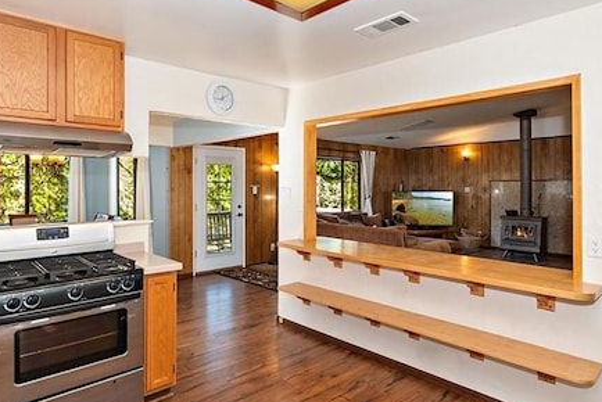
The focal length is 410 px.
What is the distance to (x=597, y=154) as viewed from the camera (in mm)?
2270

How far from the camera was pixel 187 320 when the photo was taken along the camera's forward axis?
4421mm

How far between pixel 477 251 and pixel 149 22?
7.66 meters

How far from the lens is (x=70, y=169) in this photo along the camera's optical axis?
9.37 ft

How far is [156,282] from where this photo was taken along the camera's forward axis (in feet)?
8.74

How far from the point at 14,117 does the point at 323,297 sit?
2.62 metres

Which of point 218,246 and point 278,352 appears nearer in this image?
point 278,352

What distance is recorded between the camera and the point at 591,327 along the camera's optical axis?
2337mm

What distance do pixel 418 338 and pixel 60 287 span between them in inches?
96.2

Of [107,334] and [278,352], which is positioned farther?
[278,352]

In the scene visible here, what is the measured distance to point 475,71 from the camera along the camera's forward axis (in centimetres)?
273

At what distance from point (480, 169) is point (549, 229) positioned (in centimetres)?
178

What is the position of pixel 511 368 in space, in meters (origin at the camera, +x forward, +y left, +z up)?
(2.66, -1.34, -1.06)

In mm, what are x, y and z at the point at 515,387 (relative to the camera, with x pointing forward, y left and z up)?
(2642, -1358, -1179)

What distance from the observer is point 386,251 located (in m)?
3.51

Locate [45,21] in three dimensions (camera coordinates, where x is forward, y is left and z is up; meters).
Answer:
(2.47, 1.56, 1.10)

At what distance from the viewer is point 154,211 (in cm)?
634

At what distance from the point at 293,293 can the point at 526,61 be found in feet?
8.59

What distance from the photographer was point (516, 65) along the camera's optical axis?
2.54m

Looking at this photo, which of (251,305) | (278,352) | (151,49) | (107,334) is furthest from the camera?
(251,305)

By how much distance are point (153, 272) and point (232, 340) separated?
154 cm

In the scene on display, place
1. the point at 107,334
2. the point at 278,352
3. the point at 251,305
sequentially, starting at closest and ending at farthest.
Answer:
the point at 107,334 < the point at 278,352 < the point at 251,305

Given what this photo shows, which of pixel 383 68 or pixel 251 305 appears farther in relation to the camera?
pixel 251 305
